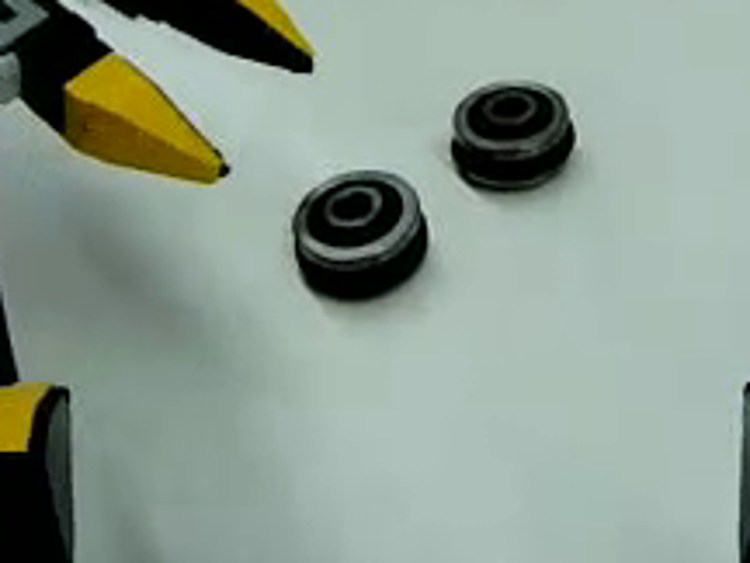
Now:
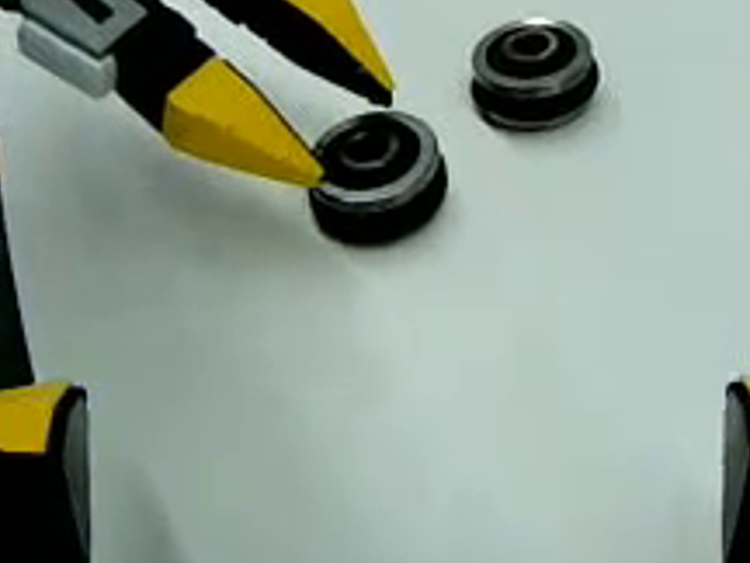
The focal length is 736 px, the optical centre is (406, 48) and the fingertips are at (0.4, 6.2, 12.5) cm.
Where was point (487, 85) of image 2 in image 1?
[468, 146]
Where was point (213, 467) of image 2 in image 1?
[210, 514]
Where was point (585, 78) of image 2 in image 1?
[562, 138]
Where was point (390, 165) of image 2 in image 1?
[373, 223]
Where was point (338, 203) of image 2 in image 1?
[323, 260]
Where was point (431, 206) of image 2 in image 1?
[413, 263]
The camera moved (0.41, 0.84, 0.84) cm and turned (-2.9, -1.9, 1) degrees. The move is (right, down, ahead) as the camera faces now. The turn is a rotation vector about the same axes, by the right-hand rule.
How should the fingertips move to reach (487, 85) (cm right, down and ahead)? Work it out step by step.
Same point in image 1: (468, 146)
Lens distortion: too large to triangulate
Estimated depth ≈ 24.7 cm
Right of the camera = (x - centre x) × depth / focal length = (487 - 406) × 24.7 / 736 = 2.7 cm
Down from the camera = (y - centre y) × depth / focal length = (85 - 48) × 24.7 / 736 = 1.2 cm
Offset = (right, down, depth) - fingertips = (2.7, 1.2, 24.7) - (0.4, 6.2, 12.5) = (2.3, -5.0, 12.2) cm
Between the fingers? no
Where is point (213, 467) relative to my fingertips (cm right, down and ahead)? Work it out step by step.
Same point in image 1: (210, 514)
Lens distortion: too large to triangulate
Estimated depth ≈ 16.2 cm
Right of the camera ≈ -4.9 cm
Down from the camera ≈ 10.7 cm
Offset = (right, down, depth) - fingertips = (-4.9, 10.7, 16.2) - (0.4, 6.2, 12.5) = (-5.3, 4.5, 3.7) cm
Between the fingers? no
